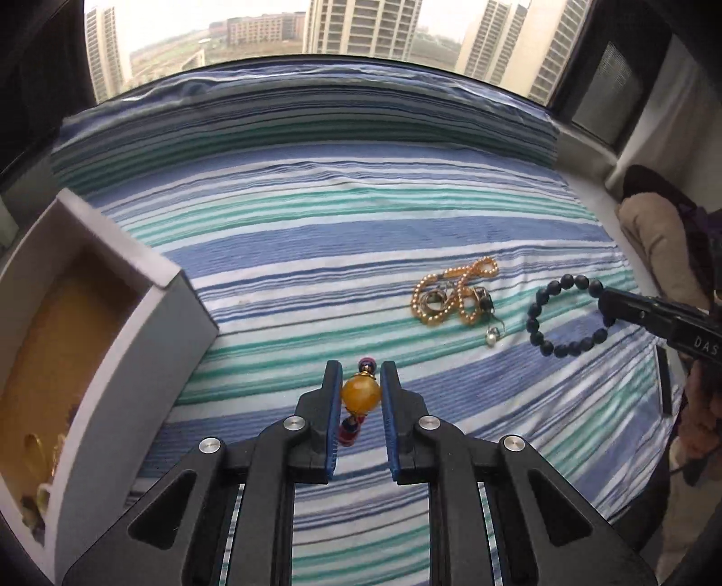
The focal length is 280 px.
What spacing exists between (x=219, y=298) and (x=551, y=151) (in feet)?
2.710

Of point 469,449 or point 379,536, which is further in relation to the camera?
point 379,536

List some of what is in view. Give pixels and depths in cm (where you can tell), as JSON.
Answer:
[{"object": "striped cloth", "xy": [361, 235], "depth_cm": 33.0}, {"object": "red bead bracelet", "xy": [360, 393]}, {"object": "earring", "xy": [492, 337], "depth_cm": 28.6}]

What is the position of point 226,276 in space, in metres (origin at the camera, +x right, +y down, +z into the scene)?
(-0.142, -0.023, 0.276)

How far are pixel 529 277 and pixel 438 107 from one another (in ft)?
1.177

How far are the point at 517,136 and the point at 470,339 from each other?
0.543 m

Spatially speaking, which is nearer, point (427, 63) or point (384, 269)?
point (384, 269)

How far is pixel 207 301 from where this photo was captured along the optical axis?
25.7cm

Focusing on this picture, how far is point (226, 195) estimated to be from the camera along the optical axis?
13.17 inches

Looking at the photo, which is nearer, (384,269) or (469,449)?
(469,449)

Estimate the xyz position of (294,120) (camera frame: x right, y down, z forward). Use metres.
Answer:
(-0.108, -0.297, 0.389)

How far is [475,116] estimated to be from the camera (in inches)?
17.74

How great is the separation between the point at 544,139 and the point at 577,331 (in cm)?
52.9

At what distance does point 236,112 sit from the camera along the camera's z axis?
34.5cm

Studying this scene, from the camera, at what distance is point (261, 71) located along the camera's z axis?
33.4cm

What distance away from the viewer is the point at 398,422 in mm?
77

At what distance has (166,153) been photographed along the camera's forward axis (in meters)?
0.344

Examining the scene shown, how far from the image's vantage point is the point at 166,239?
0.939 feet
